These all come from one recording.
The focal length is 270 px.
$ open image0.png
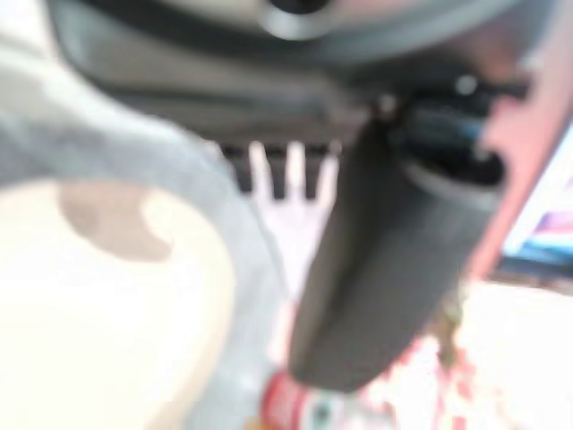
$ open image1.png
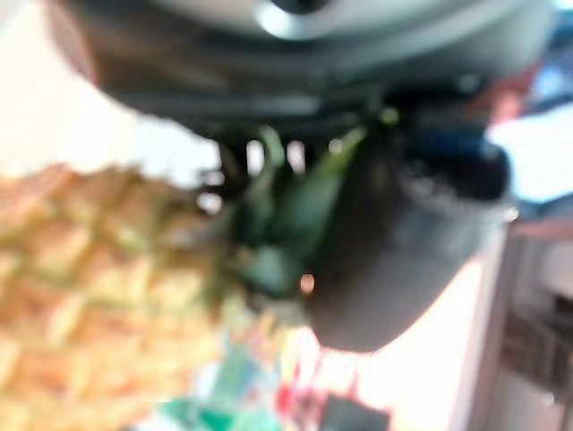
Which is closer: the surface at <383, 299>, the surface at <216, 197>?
the surface at <383, 299>
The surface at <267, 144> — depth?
0.079 meters
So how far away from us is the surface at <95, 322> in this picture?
0.079 meters
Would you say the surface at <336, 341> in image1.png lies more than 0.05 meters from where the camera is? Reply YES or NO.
YES
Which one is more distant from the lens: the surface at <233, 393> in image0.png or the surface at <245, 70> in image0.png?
the surface at <233, 393> in image0.png
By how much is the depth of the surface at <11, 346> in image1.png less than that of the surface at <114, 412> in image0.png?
0.097 meters
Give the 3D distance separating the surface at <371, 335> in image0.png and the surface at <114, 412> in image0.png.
0.184 meters
